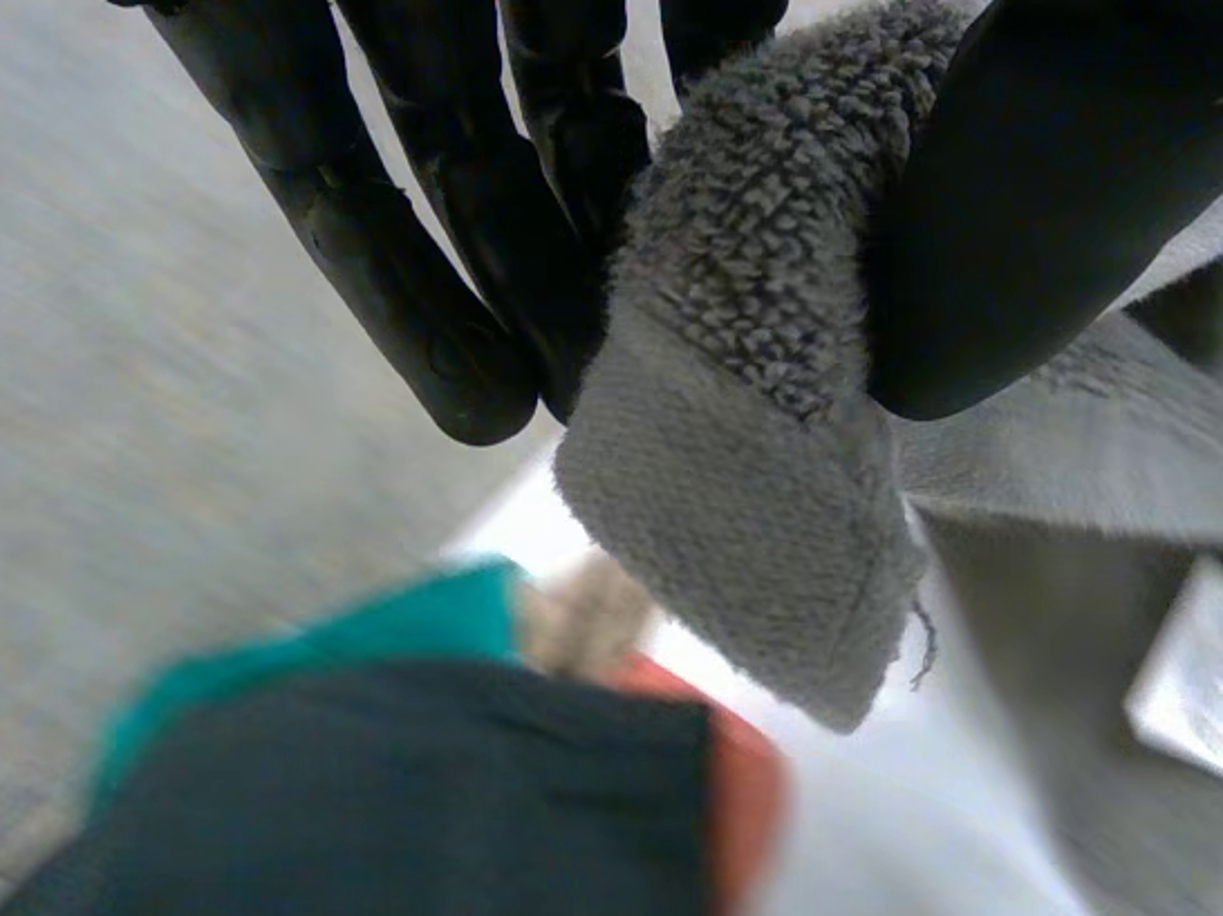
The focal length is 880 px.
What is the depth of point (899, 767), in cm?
32.2
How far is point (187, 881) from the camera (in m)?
0.268
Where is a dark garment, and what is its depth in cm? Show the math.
Pixel: (408, 816)
Edges: (95, 817), (706, 817)
Span in the image = 706 - 95 = 611 px
True span ≈ 20.2 cm
Depth = focal length × true span / span in the image = 880 × 20.2 / 611 = 29.1 cm
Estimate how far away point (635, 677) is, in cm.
41.3
